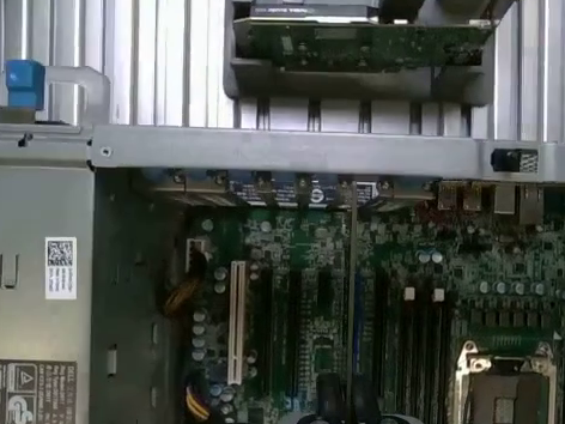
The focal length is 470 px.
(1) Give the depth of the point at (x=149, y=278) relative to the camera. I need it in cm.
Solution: 27.4 centimeters.
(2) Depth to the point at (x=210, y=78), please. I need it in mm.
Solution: 373 millimeters.
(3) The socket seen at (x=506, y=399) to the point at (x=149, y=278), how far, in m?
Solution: 0.267 meters.
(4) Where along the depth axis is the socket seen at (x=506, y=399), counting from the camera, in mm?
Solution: 328 millimeters.
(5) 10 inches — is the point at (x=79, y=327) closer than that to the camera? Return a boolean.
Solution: True
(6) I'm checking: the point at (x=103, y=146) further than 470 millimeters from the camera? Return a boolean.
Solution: False
